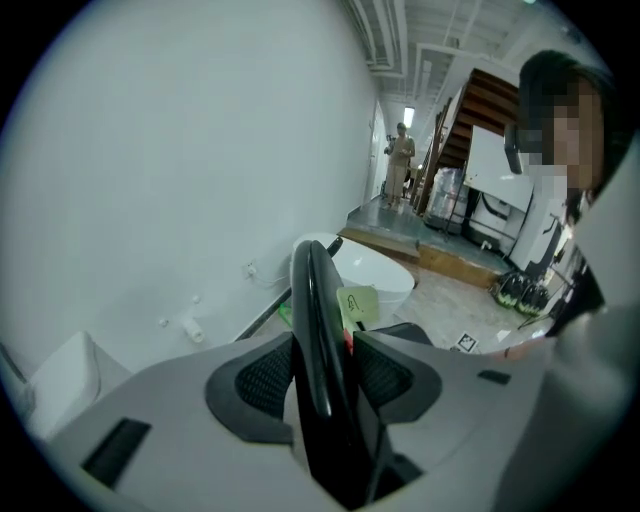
<question>Give the 3D distance separating pixel <354, 130> and pixel <270, 275>.</question>
<answer>about 1.768 meters</answer>
<question>how far away is pixel <221, 145> from the camera in this shot</question>
<answer>about 0.383 meters</answer>
<question>When you look at this picture and think about how far things are from the camera, which would you say is nearer, pixel <340, 144> or pixel <335, 252>?</question>
<answer>pixel <335, 252></answer>
<question>what is distance of pixel <338, 229> to the camera</question>
<answer>about 1.852 meters</answer>
<question>depth check: pixel <354, 130> vs pixel <345, 217>, which is farther</question>
<answer>pixel <345, 217></answer>
<question>Estimate the distance between the camera and pixel <270, 275>.</question>
<answer>about 0.867 meters</answer>
<question>Now find how far pixel <335, 252> is from pixel <340, 144>.</question>
<answer>about 1.115 meters</answer>
